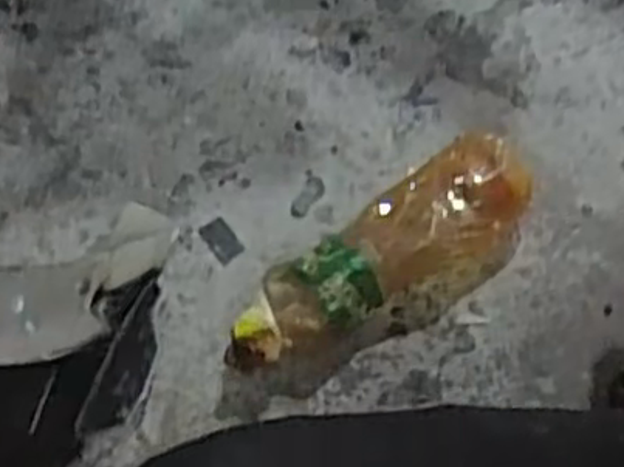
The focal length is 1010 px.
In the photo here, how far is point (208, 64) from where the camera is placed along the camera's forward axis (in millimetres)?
1042

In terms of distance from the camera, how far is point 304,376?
2.952ft

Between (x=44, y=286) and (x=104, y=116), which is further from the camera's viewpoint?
(x=104, y=116)

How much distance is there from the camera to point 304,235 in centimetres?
95.7

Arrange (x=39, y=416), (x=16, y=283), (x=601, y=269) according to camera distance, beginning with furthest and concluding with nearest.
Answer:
1. (x=601, y=269)
2. (x=39, y=416)
3. (x=16, y=283)

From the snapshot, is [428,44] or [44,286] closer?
[44,286]

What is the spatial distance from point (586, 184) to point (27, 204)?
54.0 centimetres

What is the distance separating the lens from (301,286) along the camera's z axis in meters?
0.86

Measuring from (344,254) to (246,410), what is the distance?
0.542ft

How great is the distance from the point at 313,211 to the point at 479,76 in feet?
0.78

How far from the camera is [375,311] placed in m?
0.90

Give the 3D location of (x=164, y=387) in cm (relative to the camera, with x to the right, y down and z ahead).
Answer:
(-13.1, 13.7, 90.5)

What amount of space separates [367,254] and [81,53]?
1.319 ft

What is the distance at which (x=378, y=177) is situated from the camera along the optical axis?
989 mm

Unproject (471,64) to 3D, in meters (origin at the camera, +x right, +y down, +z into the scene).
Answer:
(0.168, -0.178, 1.051)

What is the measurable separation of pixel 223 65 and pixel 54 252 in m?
0.26

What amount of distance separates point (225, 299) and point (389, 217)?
170mm

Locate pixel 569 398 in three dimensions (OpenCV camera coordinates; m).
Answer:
(0.228, 0.147, 0.887)

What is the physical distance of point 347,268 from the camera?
855 mm

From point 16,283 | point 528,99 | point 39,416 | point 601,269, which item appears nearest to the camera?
point 16,283

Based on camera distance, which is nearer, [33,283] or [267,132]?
[33,283]

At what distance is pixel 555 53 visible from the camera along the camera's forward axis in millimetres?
1061

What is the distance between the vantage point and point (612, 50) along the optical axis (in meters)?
1.06
